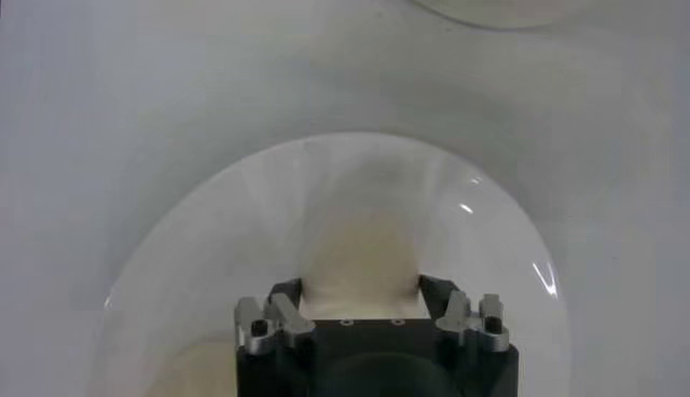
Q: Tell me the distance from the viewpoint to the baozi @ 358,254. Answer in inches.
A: 9.1 in.
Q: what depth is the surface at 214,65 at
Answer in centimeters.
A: 22.1 cm.
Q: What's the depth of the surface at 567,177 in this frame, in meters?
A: 0.278 m.
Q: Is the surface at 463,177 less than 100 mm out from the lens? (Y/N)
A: N.
